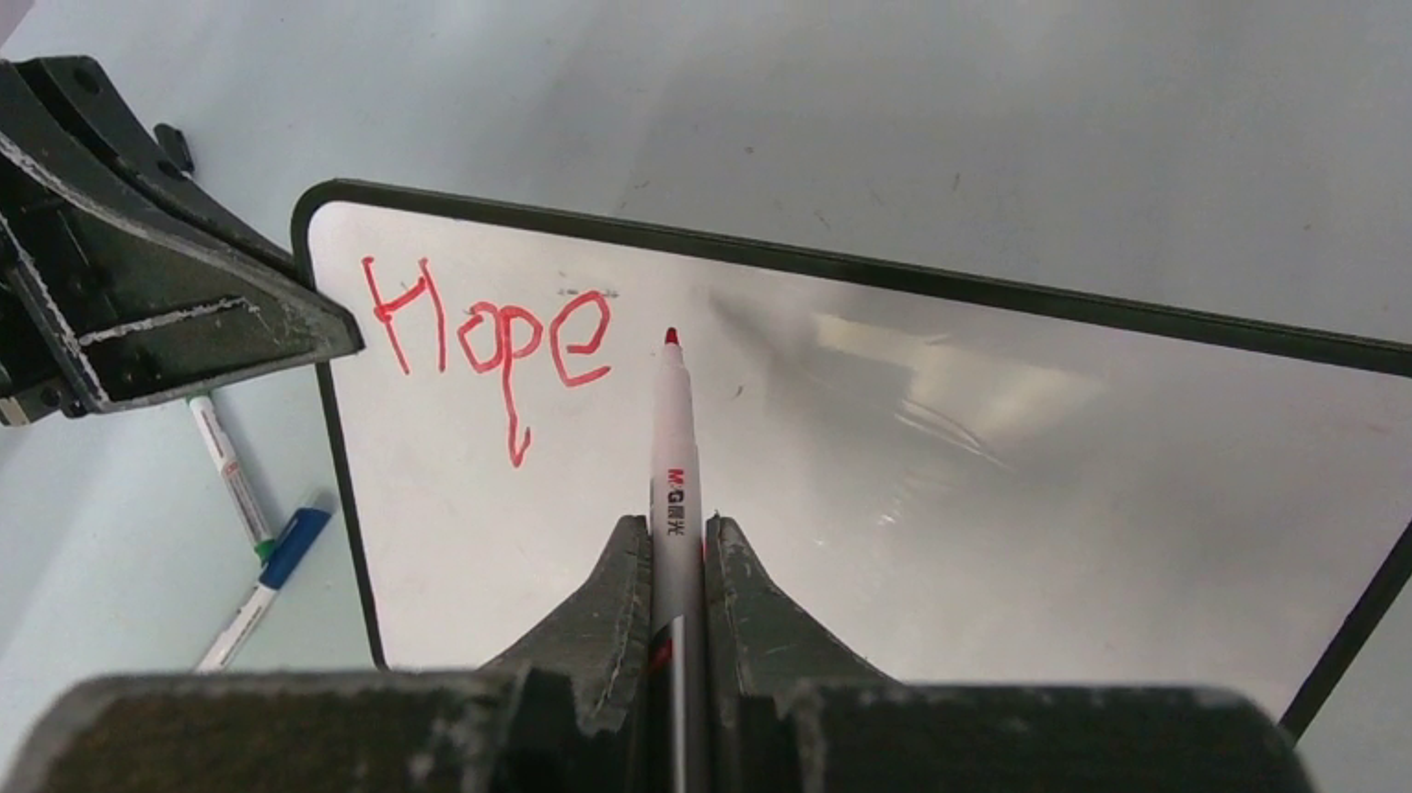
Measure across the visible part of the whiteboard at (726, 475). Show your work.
True size ≈ 30.1 cm
Edges: (331, 419), (1409, 573)
Apparent size = sqrt((1409 - 331)^2 + (573 - 419)^2) = 1089 px
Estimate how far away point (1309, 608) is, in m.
0.190
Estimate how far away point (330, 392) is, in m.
0.264
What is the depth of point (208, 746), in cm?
3.3
